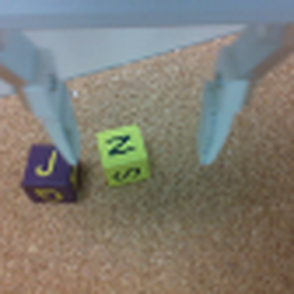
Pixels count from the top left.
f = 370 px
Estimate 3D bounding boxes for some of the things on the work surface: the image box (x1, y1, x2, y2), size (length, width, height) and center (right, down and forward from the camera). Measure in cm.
1. purple letter cube: [21, 144, 77, 203]; [3.7, 3.6, 3.6]; [-7.3, 2.3, 29.5] cm
2. yellow-green letter cube: [98, 126, 150, 186]; [3.6, 3.6, 3.4]; [-1.9, 0.9, 30.1] cm

